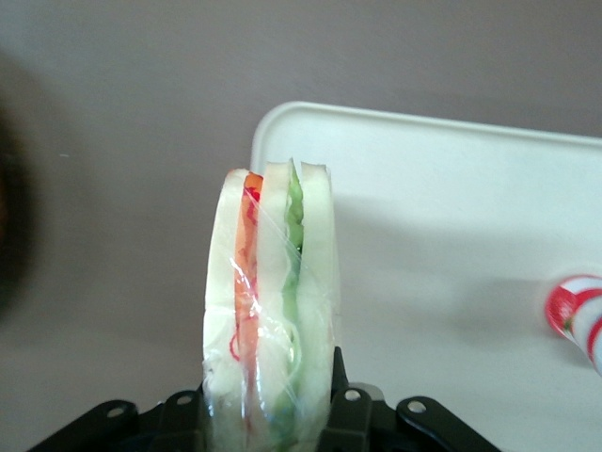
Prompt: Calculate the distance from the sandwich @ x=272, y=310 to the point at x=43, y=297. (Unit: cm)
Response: 31.5 centimeters

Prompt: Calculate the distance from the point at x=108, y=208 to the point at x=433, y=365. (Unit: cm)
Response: 30.2 centimeters

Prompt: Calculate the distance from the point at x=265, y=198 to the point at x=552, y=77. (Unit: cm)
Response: 22.4 centimeters

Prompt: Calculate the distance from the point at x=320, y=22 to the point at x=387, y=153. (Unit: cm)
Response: 10.6 centimeters

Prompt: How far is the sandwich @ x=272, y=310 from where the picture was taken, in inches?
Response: 5.2 inches

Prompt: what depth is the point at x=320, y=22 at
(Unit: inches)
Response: 10.3 inches

